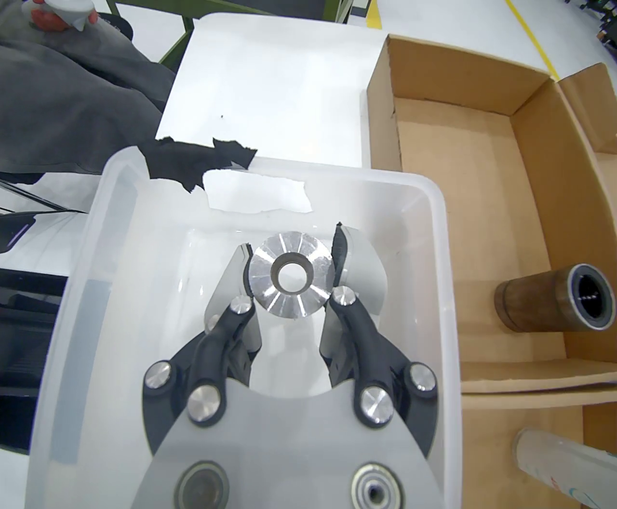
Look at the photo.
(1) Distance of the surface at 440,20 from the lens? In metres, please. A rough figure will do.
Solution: 1.41 m
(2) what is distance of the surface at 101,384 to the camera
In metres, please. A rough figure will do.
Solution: 0.13 m
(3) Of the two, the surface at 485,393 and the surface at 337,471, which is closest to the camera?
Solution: the surface at 337,471
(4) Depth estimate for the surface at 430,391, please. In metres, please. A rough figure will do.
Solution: 0.07 m
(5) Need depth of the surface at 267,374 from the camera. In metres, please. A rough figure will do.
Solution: 0.19 m
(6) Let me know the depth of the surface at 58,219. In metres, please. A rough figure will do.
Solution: 0.44 m
